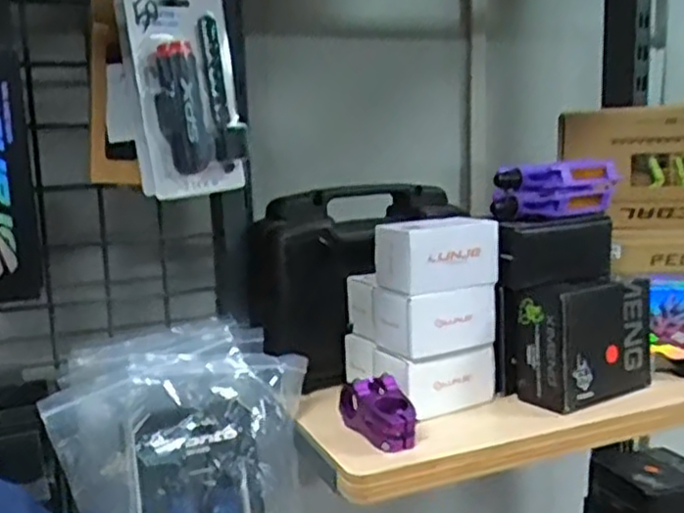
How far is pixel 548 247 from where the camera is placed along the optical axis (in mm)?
694

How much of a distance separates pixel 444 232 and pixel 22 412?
0.391 meters

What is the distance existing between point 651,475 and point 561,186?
44.5 cm

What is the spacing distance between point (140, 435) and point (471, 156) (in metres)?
0.638

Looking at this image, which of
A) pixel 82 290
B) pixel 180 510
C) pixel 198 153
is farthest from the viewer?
pixel 82 290

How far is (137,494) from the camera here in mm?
593

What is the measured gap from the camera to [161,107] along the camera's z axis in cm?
53.6

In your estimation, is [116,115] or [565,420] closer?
[116,115]

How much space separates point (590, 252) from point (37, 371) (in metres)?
0.545

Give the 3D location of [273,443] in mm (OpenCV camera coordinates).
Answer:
(-61, 167, 643)

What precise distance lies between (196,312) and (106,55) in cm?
34.4

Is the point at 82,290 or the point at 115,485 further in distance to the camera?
the point at 82,290

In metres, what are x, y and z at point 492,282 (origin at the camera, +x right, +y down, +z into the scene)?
(0.141, 0.024, 0.676)

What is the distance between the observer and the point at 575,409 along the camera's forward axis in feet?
2.137

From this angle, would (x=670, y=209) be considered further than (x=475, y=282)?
Yes

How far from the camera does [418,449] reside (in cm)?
59.4

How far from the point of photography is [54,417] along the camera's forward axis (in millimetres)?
626

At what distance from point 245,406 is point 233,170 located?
0.208m

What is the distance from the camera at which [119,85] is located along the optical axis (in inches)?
22.39

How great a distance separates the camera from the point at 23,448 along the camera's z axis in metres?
0.568

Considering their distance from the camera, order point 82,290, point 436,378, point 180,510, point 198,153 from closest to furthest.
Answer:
point 198,153 → point 180,510 → point 436,378 → point 82,290

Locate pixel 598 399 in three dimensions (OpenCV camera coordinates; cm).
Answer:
(23.3, 13.0, 65.3)

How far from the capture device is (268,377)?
25.61 inches
